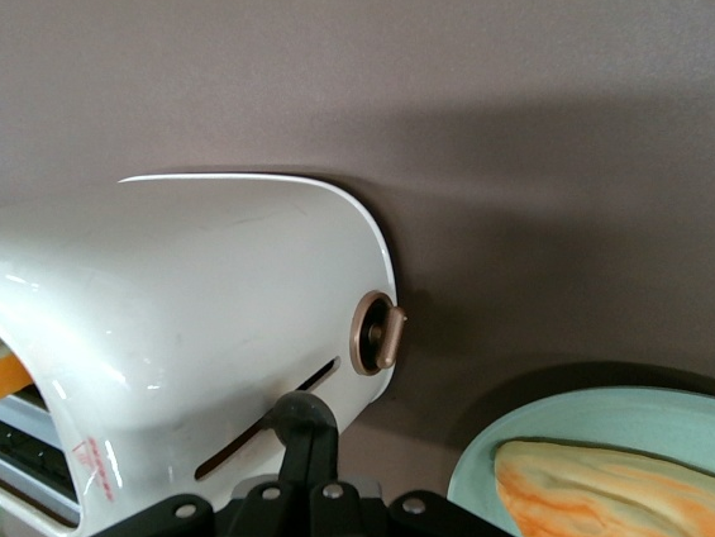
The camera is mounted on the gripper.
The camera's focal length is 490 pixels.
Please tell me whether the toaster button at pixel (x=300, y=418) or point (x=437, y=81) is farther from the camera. point (x=437, y=81)
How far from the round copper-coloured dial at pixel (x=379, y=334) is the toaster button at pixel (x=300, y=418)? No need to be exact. roughly 3 inches
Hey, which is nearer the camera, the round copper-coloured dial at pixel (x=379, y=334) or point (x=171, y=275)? point (x=171, y=275)
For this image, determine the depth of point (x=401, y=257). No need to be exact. roughly 10 inches
